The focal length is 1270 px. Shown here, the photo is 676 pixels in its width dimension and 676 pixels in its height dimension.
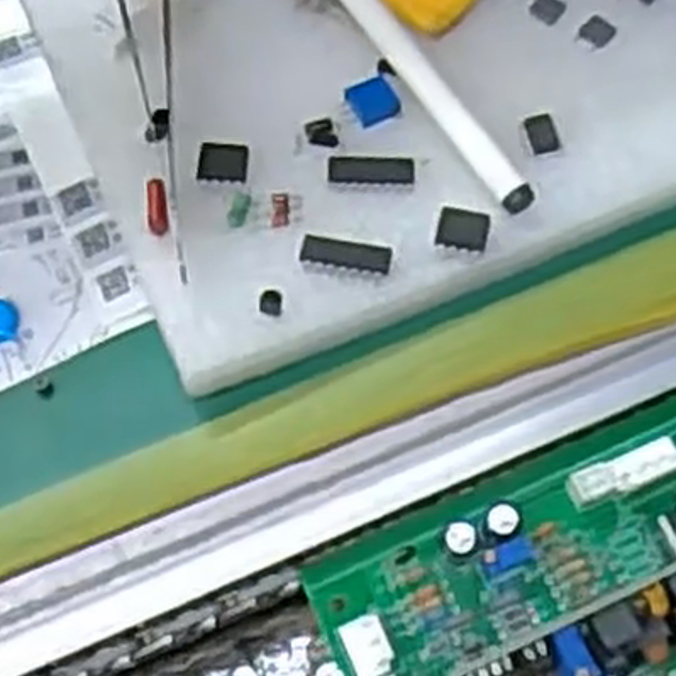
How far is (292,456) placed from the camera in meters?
0.266

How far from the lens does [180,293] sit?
267mm

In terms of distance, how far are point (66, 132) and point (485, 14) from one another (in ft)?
0.337

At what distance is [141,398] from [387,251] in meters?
0.061

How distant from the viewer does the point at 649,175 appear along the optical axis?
0.280m

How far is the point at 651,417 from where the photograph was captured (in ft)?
0.926

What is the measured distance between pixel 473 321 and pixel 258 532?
0.210 feet

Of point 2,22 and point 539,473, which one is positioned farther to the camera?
point 2,22

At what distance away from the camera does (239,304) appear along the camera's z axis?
0.265 meters

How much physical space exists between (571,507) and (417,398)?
0.041 m

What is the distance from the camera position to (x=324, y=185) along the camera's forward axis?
280mm

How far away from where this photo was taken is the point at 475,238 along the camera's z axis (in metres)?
0.272

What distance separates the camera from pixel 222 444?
268 mm

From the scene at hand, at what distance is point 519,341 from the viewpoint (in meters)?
0.273

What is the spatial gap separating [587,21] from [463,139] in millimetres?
50

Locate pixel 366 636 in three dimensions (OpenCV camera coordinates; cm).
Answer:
(0.6, 6.0, 25.9)

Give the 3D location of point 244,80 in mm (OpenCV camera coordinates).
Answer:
(-21, -59, 289)

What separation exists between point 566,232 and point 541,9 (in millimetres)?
60

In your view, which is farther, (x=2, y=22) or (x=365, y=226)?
(x=2, y=22)

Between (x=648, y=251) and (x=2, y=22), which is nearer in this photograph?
(x=648, y=251)

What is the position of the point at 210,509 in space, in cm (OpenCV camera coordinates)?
(-2.6, 3.5, 26.5)
